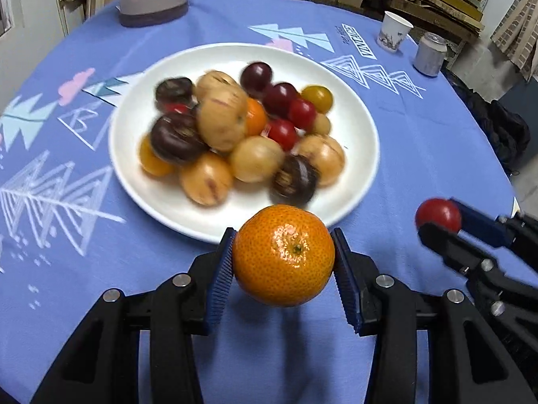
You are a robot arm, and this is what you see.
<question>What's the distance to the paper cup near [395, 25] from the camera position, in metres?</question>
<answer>Around 0.432 m</answer>
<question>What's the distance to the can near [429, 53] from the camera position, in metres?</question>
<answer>Around 0.413 m</answer>
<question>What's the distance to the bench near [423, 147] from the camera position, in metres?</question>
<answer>Around 0.297 m</answer>
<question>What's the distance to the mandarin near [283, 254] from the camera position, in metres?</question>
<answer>Around 0.091 m</answer>
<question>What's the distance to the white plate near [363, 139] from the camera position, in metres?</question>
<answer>Around 0.237 m</answer>
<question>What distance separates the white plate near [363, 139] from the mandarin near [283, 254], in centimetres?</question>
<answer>Around 17.8 cm</answer>
